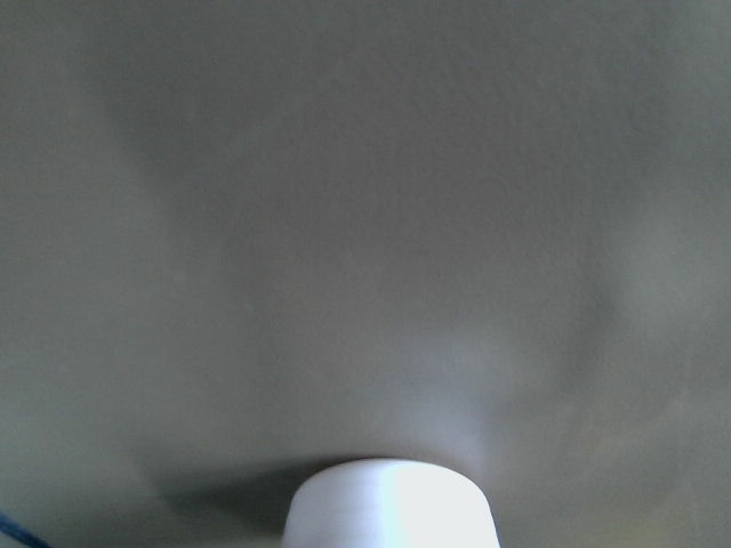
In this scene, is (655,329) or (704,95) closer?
(704,95)

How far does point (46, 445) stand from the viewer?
144mm

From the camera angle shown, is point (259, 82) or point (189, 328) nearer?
point (259, 82)

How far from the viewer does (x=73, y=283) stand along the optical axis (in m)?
0.096

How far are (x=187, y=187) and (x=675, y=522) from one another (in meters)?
0.181

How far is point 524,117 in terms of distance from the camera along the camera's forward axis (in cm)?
7.0

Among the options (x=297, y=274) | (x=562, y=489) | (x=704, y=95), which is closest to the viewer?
(x=704, y=95)

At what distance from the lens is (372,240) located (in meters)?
0.087

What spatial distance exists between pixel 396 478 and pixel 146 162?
0.098 metres

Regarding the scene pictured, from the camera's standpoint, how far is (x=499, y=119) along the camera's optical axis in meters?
0.070

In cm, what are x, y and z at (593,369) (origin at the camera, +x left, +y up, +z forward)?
(-4.7, -2.0, 11.0)

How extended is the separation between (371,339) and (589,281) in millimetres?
42

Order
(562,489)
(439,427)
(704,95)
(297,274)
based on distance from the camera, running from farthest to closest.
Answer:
(562,489) → (439,427) → (297,274) → (704,95)

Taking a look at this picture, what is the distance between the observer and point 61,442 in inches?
5.62

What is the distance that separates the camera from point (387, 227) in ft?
0.278

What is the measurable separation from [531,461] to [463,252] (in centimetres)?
8.1

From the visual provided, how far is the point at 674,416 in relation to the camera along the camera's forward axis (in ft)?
0.401

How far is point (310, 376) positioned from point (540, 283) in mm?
53

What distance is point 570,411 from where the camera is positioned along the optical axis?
0.123m

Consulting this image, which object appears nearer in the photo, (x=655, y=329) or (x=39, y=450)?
(x=655, y=329)

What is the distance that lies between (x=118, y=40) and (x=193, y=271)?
4.0 centimetres

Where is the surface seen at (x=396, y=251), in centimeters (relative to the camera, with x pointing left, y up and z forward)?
(-0.5, 0.3, 8.8)

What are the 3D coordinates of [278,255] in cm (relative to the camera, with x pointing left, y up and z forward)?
(1.5, 0.3, 9.0)
